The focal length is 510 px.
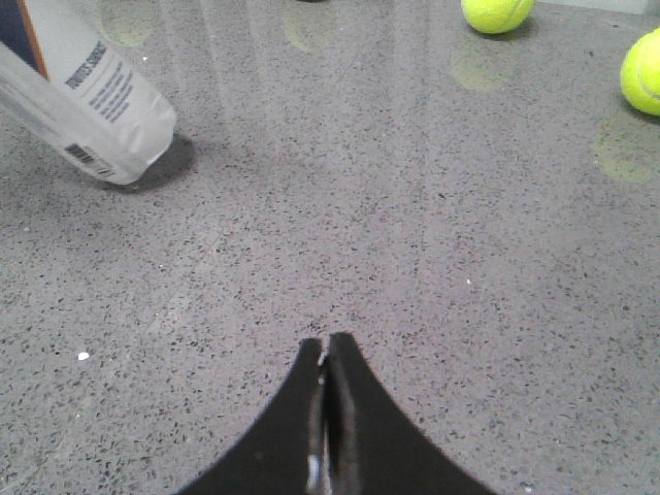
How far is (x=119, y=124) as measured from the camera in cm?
30.5

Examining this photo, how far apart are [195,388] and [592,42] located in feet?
1.581

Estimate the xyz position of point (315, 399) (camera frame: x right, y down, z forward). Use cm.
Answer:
(-0.2, 2.7, 8.5)

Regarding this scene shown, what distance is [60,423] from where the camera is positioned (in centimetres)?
23.7

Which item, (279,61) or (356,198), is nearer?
(356,198)

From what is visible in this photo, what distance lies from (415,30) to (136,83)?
31.4 cm

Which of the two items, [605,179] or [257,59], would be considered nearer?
[605,179]

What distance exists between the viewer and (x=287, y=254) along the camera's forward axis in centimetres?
30.8

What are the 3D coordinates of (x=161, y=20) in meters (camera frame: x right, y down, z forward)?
(-0.176, -0.230, 0.546)

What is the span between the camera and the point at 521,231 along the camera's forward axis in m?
0.318

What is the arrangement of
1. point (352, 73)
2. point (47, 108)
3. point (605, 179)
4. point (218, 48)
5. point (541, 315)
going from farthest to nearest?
point (218, 48), point (352, 73), point (605, 179), point (47, 108), point (541, 315)

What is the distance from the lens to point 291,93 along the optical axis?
438 millimetres

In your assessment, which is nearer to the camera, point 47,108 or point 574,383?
point 574,383

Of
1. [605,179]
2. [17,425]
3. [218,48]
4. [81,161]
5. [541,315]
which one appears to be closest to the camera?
[17,425]

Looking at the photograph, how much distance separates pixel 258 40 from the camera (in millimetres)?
509

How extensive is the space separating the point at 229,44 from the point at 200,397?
1.222ft

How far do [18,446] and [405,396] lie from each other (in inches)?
6.98

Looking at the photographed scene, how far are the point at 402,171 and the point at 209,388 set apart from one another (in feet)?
0.652

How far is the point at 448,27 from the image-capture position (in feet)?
1.720

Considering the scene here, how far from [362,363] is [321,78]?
0.393 meters

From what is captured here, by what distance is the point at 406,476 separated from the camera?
0.063m

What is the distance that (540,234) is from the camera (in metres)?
0.315

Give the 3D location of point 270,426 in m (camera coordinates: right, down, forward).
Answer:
(-0.008, 0.029, 0.077)
